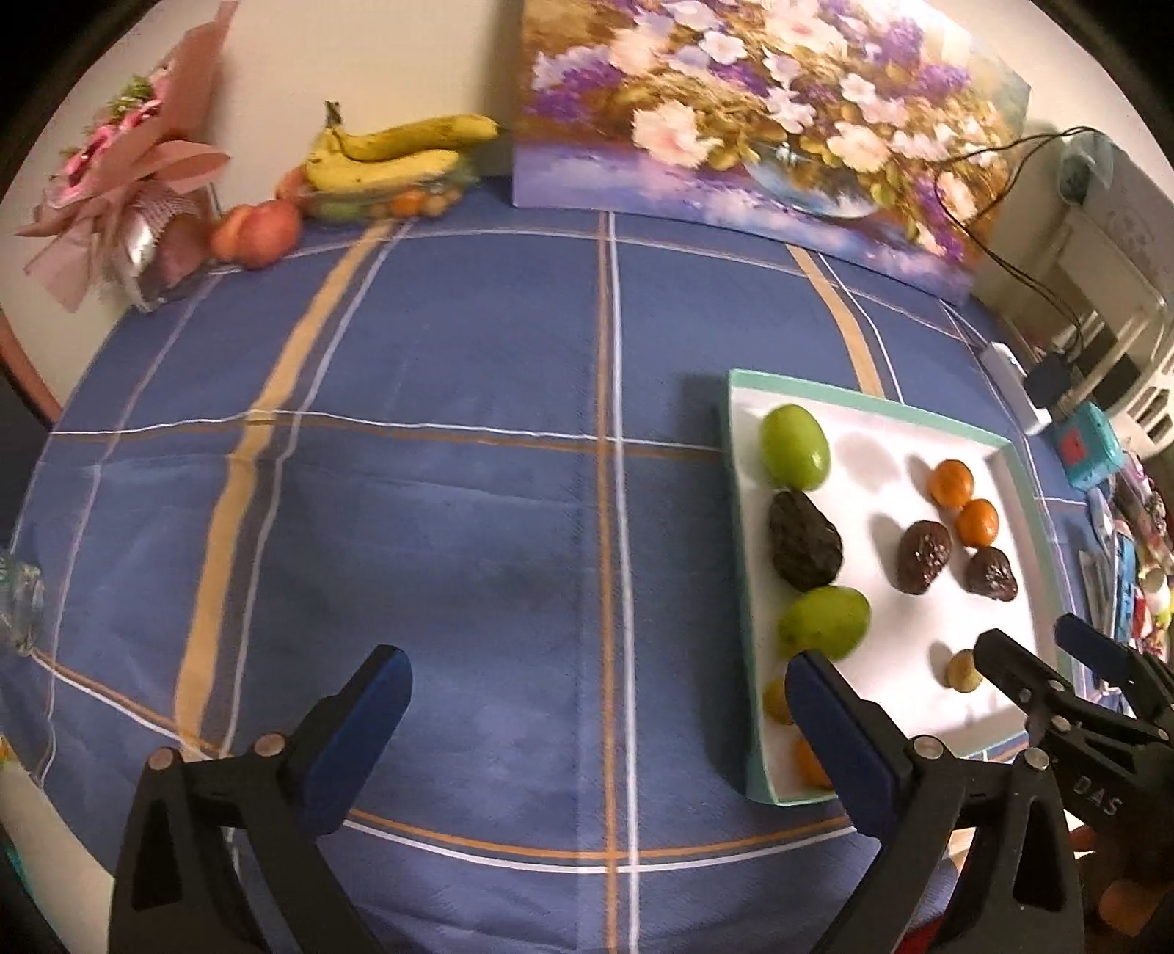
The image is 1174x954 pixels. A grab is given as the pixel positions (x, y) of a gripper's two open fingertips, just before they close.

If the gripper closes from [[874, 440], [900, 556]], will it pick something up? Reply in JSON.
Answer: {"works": false, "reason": "finger_hits_object"}

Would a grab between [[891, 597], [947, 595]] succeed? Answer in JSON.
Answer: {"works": false, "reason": "slips"}

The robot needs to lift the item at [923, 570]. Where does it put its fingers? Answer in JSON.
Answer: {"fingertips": [[881, 564], [945, 571]]}

